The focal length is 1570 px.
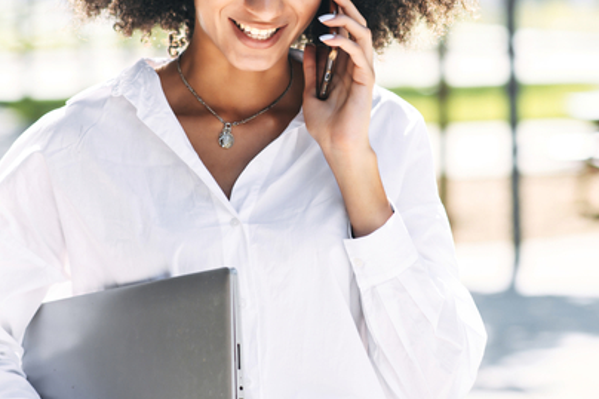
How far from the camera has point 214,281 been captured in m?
2.02

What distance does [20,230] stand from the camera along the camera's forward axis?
2241 mm

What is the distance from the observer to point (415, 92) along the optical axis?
976 inches

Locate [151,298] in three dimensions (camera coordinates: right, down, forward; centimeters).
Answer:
(-19, 13, 209)

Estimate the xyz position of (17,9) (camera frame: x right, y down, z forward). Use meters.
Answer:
(-5.69, -3.83, 31.98)

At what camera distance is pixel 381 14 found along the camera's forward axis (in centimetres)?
268

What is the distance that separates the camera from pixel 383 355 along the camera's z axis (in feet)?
7.37

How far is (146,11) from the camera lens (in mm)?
2735

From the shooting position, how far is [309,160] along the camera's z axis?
2.31 m

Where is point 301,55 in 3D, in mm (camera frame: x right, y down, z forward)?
(4, -231, 2522)

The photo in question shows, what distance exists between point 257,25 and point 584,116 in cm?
1080

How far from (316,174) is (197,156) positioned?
0.18 m

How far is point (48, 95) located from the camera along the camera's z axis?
2562 centimetres

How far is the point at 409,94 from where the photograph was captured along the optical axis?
24450 millimetres
